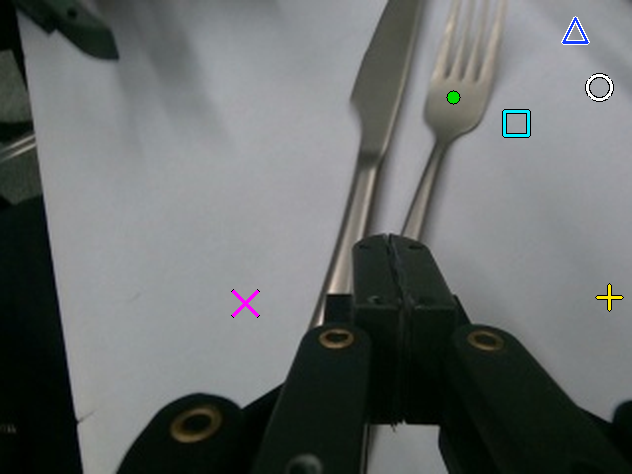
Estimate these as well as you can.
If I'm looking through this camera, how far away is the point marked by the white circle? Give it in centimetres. 15.4 cm
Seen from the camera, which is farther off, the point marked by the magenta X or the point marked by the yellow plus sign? The point marked by the magenta X
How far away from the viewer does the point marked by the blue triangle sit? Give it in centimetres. 16.6 cm
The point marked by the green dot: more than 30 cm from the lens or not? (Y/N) N
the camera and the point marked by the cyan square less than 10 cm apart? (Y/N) N
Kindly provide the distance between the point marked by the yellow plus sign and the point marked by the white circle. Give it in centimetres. 8.1 cm
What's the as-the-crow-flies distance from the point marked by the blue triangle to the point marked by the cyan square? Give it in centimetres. 5.1 cm
